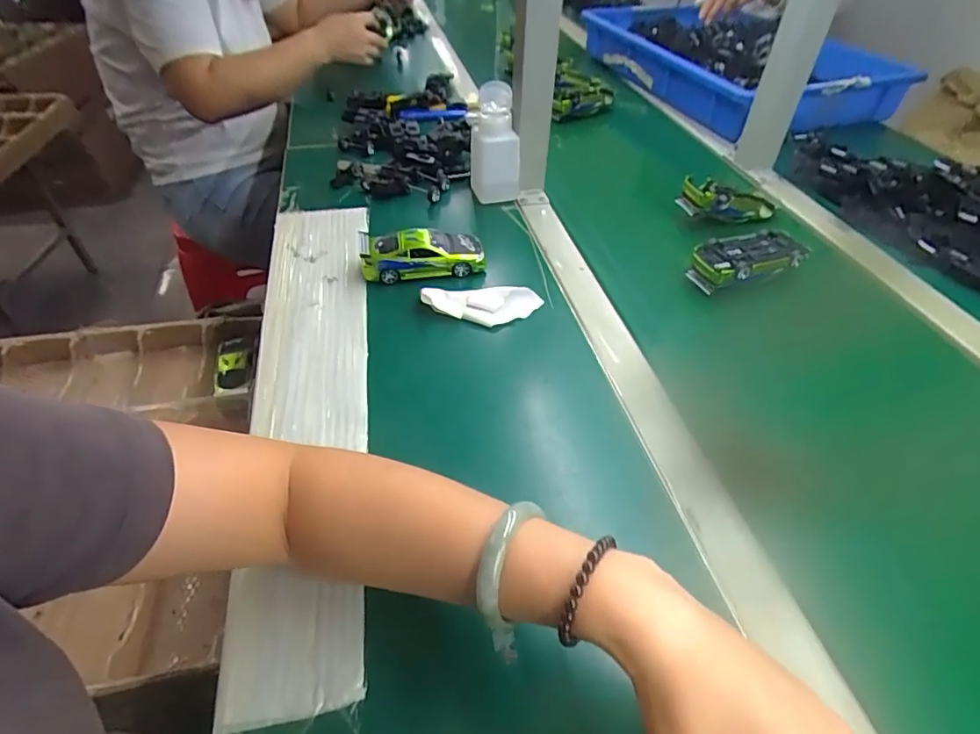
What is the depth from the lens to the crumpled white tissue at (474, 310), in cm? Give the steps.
Edges: (423, 303), (544, 301)
Real size across the view ≈ 11.9 cm
Size in the image = √((544 − 423)² + (303 − 301)²) = 121 px
Focal length ≈ 510 px
Depth = focal length × real size ÷ size in the image = 510 × 11.9 ÷ 121 = 50.2 cm
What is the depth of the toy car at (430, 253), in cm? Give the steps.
Edges: (360, 261), (483, 250)
Real size across the view ≈ 13.3 cm
Size in the image = √((483 − 360)² + (261 − 250)²) = 123 px
Depth = focal length × real size ÷ size in the image = 510 × 13.3 ÷ 123 = 55.1 cm
